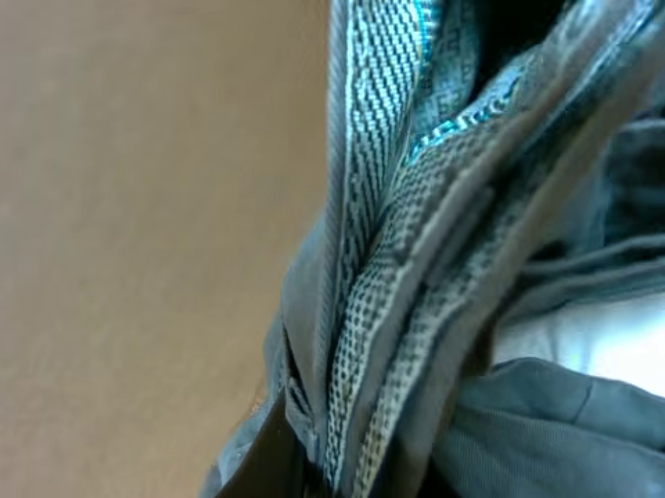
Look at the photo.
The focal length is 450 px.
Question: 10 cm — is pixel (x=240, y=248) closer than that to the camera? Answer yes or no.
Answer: no

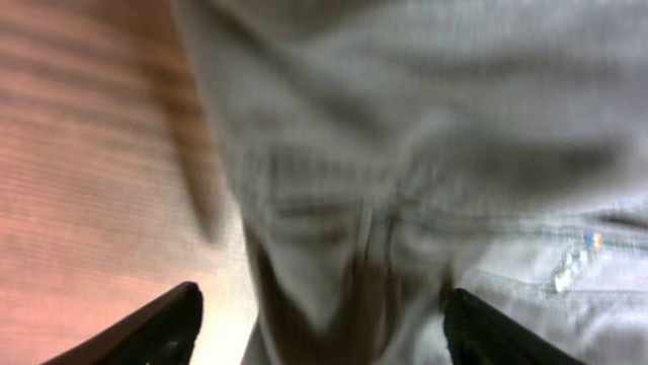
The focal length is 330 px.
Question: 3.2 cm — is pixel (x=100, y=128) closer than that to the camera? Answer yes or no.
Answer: no

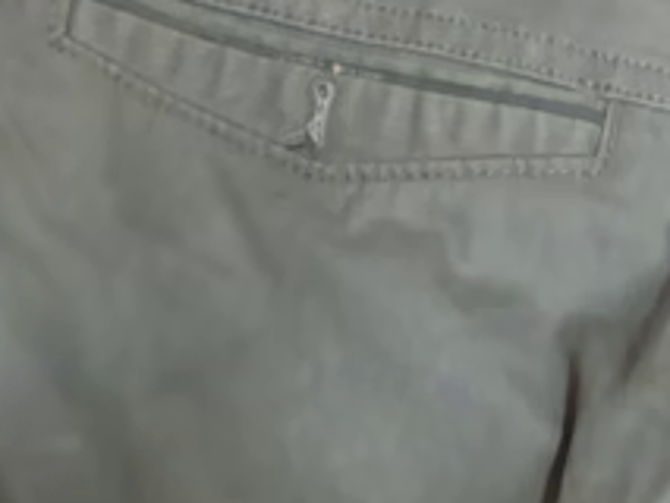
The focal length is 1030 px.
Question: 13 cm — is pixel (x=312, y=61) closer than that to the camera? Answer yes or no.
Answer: no

